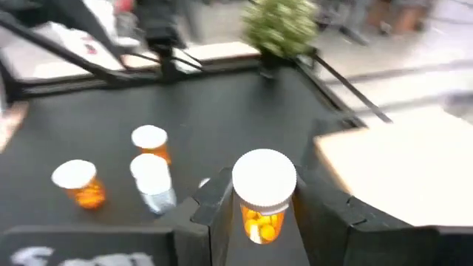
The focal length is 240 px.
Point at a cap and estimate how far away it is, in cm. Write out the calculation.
Location: (263, 173)
Opposite edges: (233, 169), (292, 191)
Apparent size = sqrt((292 - 233)^2 + (191 - 169)^2) = 63 px
Physical size: about 2.5 cm
Depth = focal length * physical size / apparent size = 240 * 2.5 / 63 = 9.5 cm
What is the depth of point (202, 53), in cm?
74.1
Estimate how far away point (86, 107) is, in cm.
55.3
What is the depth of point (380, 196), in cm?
21.8
